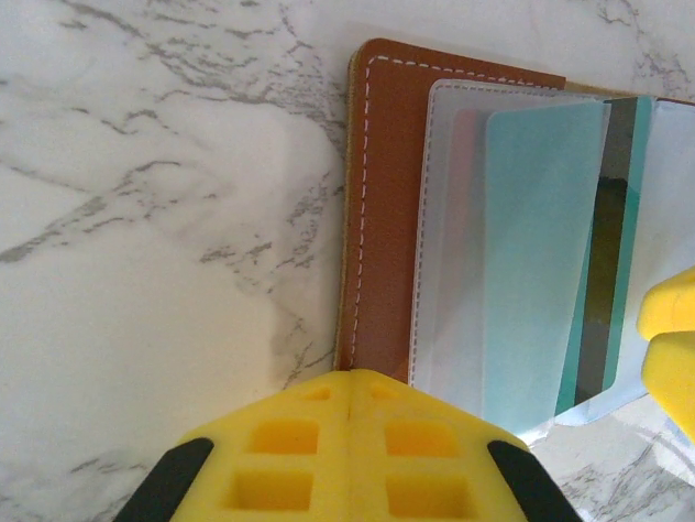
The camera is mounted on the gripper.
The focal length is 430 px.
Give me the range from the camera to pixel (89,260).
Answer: around 6.4 centimetres
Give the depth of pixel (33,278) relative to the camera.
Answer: around 6.1 centimetres
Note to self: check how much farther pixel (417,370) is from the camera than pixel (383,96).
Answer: around 2.0 centimetres
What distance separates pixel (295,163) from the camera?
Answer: around 7.7 centimetres
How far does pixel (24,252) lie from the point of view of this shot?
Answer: around 6.0 centimetres
